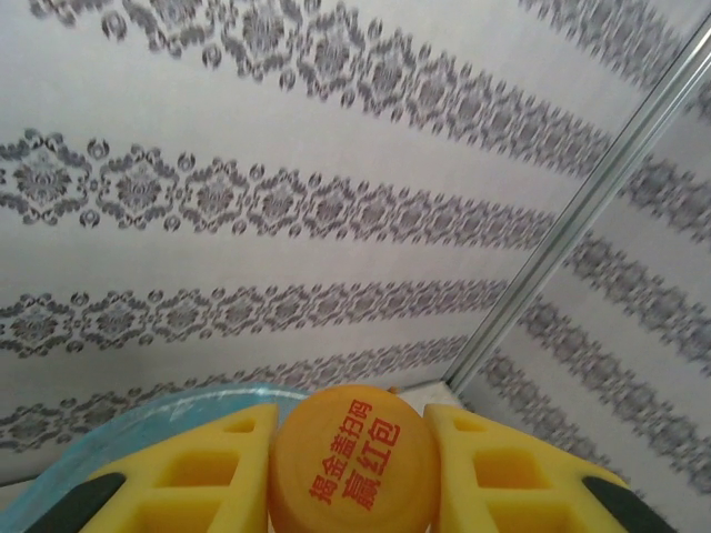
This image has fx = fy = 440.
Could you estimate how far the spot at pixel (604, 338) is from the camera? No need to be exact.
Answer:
68 centimeters
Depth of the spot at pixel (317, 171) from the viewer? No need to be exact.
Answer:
40 centimeters
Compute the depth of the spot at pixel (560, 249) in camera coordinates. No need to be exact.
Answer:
72 centimeters
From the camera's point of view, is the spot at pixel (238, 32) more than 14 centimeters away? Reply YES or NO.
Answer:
YES
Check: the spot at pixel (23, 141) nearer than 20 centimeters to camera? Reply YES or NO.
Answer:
NO
